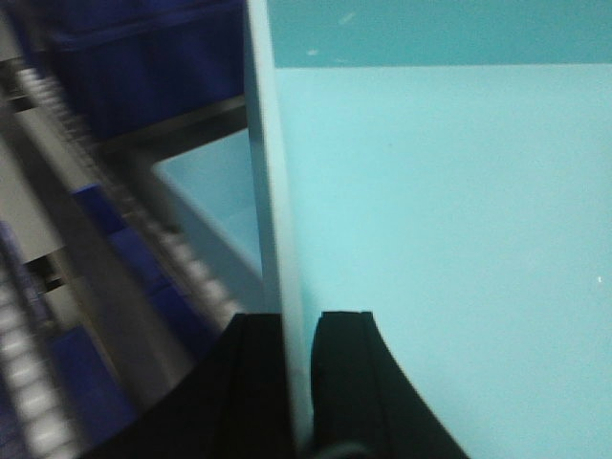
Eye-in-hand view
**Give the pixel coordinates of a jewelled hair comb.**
I can't see the jewelled hair comb here.

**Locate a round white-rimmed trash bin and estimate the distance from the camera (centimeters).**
I can't see the round white-rimmed trash bin here.

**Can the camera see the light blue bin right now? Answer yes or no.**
yes

